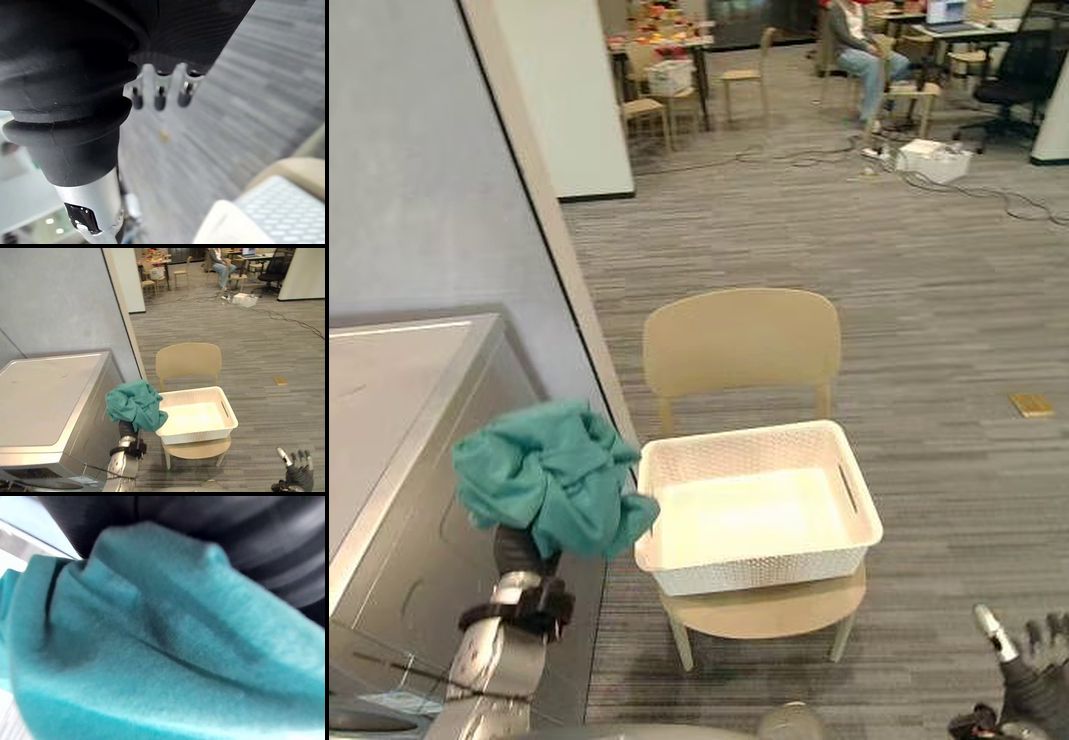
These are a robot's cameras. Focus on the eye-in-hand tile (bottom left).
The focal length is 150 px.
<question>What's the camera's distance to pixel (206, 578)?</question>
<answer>0.061 m</answer>
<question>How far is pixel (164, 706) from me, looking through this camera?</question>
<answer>0.063 m</answer>
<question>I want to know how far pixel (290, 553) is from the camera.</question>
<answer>0.078 m</answer>
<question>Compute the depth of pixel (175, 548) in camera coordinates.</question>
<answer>0.065 m</answer>
